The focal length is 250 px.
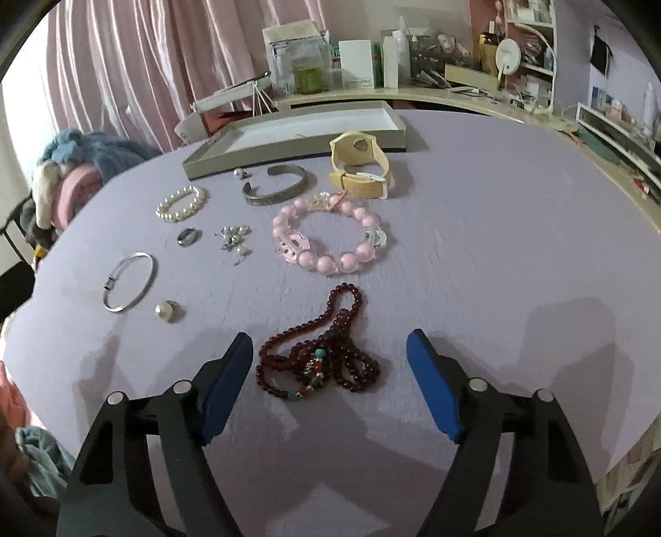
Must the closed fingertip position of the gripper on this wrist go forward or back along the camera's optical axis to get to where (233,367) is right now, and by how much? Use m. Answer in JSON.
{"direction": "back", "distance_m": 0.041}

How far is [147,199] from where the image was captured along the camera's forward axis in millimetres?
299

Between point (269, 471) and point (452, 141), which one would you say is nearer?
point (269, 471)

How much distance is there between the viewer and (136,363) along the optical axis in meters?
0.13

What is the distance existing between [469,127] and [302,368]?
1.436 ft

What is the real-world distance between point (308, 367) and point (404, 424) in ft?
0.17

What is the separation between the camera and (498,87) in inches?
24.95

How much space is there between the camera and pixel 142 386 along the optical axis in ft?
0.38

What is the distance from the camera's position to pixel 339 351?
0.12 m

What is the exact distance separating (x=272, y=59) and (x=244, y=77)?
0.25m

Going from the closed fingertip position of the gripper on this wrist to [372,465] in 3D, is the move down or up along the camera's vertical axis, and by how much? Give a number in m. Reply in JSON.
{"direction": "down", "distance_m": 0.048}

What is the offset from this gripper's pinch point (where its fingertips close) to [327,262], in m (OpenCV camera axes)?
(-0.003, -0.040, 0.026)

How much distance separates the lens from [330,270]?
6.14 inches

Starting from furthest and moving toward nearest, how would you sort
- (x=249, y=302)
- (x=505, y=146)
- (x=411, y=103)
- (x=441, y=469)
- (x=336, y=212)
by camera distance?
1. (x=411, y=103)
2. (x=505, y=146)
3. (x=336, y=212)
4. (x=249, y=302)
5. (x=441, y=469)

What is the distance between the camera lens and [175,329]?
14.3cm

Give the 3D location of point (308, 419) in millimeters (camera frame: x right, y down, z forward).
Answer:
(-10, 69, 102)

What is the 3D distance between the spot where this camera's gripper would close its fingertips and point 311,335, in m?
0.01

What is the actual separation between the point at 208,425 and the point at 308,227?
6.12 inches

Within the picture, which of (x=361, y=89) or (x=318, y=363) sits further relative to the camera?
(x=361, y=89)

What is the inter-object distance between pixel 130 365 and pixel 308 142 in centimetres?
27.6

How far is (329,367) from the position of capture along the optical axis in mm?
115

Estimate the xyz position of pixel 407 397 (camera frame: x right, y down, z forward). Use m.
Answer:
(0.036, 0.059, 0.103)

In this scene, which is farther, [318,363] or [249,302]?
[249,302]

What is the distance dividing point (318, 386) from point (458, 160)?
0.28 meters

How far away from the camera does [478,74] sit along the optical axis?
0.63 m

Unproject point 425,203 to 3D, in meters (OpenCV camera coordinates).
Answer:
(0.079, -0.054, 0.197)

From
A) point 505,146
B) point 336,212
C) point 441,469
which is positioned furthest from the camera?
point 505,146
